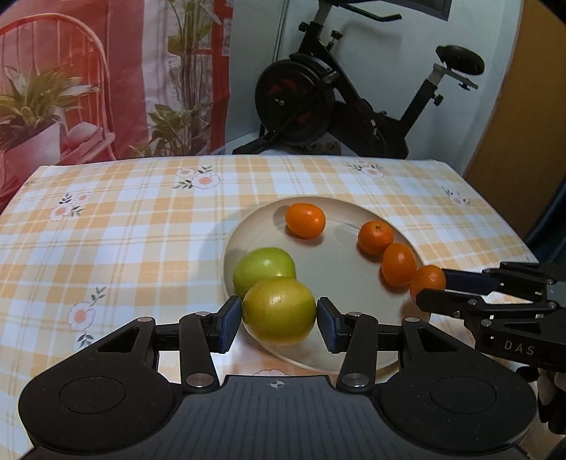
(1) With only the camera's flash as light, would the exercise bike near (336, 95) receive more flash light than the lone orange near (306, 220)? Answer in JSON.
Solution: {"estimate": "no"}
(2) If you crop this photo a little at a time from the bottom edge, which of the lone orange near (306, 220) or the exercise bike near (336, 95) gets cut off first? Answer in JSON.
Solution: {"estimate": "the lone orange"}
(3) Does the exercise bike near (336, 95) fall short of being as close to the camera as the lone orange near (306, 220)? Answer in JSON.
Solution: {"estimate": "yes"}
